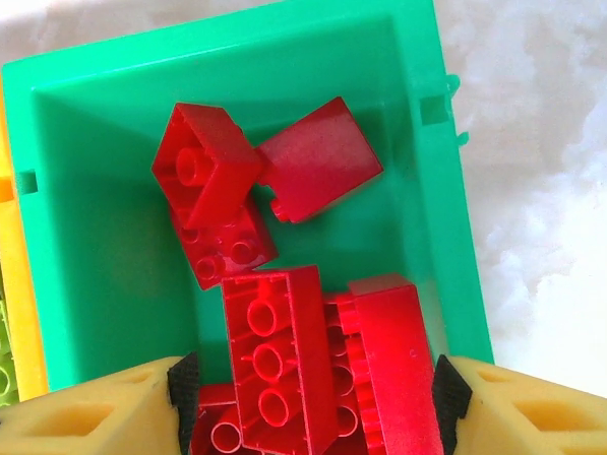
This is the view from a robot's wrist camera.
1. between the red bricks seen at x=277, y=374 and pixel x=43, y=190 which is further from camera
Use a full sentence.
Comparing the red bricks seen at x=277, y=374 with pixel x=43, y=190, the object at greater depth is the red bricks seen at x=277, y=374.
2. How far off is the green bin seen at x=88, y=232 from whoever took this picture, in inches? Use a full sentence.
Looking through the camera, the green bin seen at x=88, y=232 is about 4.9 inches away.
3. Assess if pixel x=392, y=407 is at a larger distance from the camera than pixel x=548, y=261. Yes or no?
no
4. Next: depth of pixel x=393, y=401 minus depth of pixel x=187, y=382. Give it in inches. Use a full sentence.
Relative to pixel x=187, y=382, pixel x=393, y=401 is further back by 1.2 inches.
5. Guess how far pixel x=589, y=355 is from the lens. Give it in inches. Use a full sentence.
The depth of pixel x=589, y=355 is 6.4 inches.
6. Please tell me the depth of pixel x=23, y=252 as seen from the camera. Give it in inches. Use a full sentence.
The camera sees pixel x=23, y=252 at a depth of 4.6 inches.
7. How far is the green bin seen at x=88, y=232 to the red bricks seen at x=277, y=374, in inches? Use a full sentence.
The actual distance between the green bin seen at x=88, y=232 and the red bricks seen at x=277, y=374 is close to 3.0 inches.
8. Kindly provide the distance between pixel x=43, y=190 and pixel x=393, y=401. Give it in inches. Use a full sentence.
The segment joining pixel x=43, y=190 and pixel x=393, y=401 has a length of 4.7 inches.
